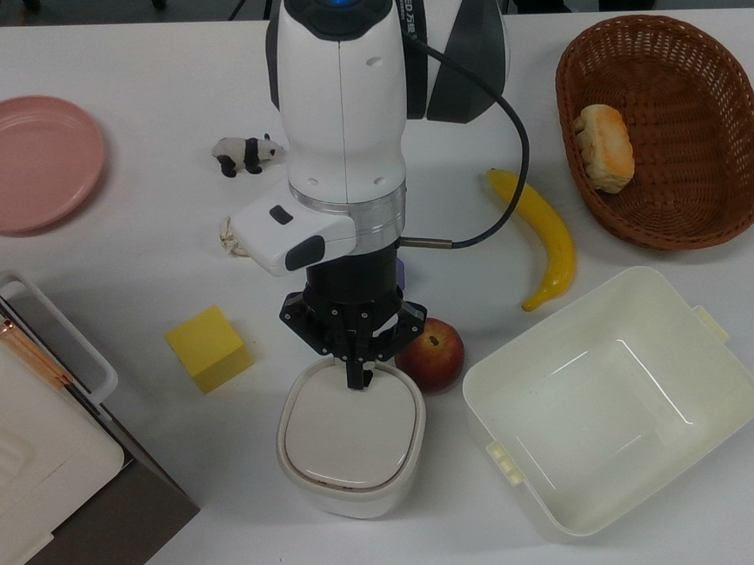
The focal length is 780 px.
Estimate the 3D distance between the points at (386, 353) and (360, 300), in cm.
8.4
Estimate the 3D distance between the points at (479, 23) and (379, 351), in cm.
28.5
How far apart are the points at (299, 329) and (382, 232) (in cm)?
15.1
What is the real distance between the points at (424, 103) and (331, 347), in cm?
23.1
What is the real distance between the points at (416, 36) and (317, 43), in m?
0.112
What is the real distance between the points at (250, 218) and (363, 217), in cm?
8.3
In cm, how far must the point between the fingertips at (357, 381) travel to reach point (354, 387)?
1.1
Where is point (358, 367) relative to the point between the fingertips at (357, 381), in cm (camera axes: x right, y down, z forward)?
0.4, -1.5, -3.0
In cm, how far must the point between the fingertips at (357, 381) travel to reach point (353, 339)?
4.8
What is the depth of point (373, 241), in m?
0.571
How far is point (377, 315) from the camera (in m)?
0.652
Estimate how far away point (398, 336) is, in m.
0.666
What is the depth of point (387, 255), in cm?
59.9
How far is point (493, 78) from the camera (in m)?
0.586
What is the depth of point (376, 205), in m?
0.550
